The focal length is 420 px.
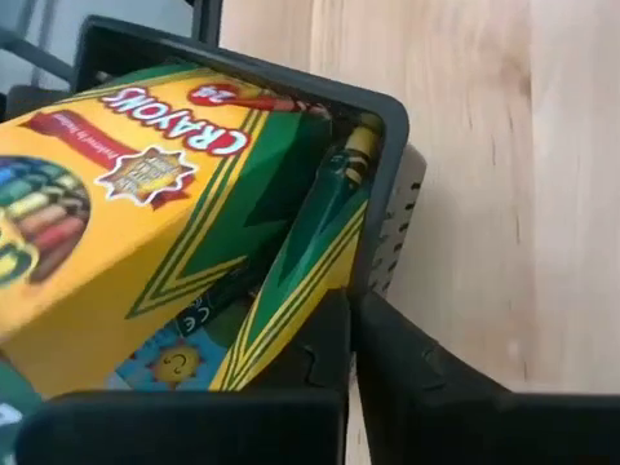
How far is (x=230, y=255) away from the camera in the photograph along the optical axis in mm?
110

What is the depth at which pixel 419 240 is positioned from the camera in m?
0.158

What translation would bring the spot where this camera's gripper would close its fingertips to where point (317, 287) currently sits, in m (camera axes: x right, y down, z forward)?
(-0.011, -0.005, -0.003)

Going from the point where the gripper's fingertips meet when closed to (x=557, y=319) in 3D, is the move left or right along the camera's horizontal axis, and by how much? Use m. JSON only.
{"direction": "right", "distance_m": 0.068}

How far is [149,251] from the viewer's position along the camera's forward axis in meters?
0.090

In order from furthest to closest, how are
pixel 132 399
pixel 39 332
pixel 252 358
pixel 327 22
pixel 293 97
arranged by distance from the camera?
1. pixel 327 22
2. pixel 293 97
3. pixel 252 358
4. pixel 39 332
5. pixel 132 399

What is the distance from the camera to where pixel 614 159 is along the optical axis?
0.435ft

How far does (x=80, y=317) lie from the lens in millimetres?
83

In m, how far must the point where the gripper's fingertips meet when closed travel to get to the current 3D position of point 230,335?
0.037

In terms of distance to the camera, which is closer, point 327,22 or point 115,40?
point 115,40

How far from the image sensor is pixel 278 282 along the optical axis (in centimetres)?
10.7

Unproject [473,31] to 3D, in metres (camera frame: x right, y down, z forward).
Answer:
(0.063, -0.078, 0.160)

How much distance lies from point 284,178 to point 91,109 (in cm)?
6.1

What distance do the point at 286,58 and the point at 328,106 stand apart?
0.312 ft

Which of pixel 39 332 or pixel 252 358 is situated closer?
pixel 39 332

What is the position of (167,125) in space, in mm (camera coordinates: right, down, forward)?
(-40, -30, 117)

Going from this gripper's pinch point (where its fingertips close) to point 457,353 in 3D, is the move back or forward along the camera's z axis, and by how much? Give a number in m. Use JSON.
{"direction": "forward", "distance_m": 0.037}

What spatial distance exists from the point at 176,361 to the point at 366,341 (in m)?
0.056

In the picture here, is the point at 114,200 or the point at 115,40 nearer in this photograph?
the point at 114,200

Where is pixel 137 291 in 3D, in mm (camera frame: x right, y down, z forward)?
(-37, 13, 91)

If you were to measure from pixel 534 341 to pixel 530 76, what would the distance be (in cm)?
9.3

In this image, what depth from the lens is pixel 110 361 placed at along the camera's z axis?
0.093 metres

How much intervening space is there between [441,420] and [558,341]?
4.17 inches

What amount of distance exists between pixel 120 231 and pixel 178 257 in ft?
0.046

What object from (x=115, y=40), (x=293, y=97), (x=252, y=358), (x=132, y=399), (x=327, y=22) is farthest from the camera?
(x=327, y=22)

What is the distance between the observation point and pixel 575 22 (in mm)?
144

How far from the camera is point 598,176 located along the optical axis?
0.439ft
